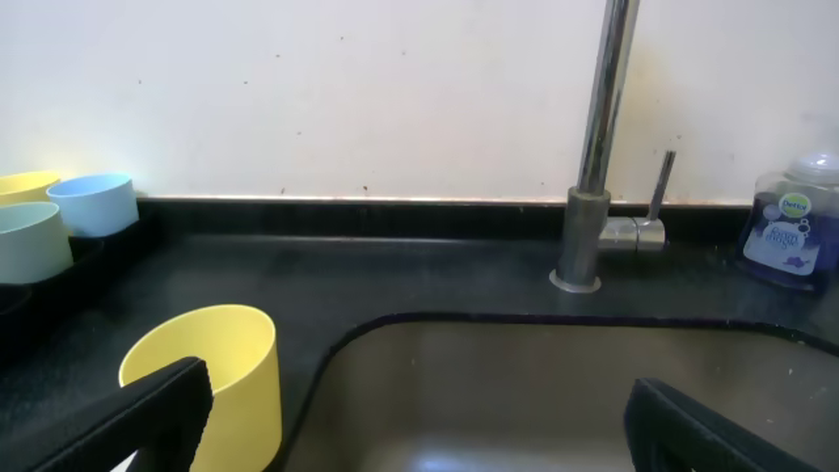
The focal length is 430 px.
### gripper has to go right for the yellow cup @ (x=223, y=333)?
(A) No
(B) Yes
(A) No

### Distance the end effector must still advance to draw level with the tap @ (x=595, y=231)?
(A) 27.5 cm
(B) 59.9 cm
(A) 27.5 cm

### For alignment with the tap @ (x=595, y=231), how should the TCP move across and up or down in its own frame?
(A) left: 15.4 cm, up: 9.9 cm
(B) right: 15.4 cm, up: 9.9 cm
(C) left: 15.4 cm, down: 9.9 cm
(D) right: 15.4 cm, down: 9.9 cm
(D) right: 15.4 cm, down: 9.9 cm

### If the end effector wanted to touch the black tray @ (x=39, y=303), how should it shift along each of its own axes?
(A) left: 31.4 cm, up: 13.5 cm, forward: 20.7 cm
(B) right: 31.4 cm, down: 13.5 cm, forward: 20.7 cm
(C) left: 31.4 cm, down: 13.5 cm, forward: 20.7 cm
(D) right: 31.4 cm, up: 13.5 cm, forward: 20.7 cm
(C) left: 31.4 cm, down: 13.5 cm, forward: 20.7 cm

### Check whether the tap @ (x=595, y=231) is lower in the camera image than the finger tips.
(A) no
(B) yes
(A) no

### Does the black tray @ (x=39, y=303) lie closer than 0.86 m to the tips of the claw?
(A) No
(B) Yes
(B) Yes

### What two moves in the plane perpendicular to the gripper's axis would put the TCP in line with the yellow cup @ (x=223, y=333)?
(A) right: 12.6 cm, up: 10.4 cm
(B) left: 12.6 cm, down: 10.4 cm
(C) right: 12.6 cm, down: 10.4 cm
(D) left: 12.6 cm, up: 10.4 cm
(B) left: 12.6 cm, down: 10.4 cm

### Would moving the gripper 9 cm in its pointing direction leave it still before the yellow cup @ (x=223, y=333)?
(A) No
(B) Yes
(B) Yes

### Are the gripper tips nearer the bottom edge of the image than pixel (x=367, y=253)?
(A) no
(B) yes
(B) yes

